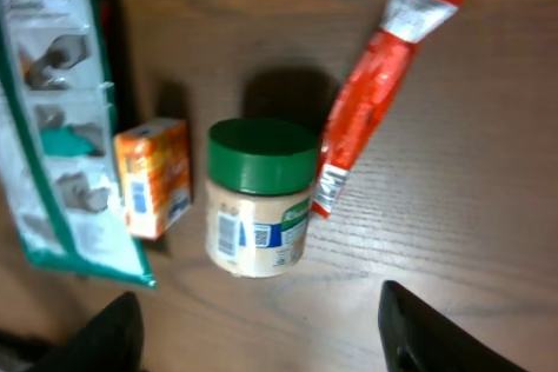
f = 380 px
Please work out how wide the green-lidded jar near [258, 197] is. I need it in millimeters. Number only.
60
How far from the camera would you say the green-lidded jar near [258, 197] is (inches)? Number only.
8.2
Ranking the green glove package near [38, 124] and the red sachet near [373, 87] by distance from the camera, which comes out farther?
green glove package
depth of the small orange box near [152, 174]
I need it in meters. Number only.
0.250
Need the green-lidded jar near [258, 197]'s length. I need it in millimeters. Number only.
97
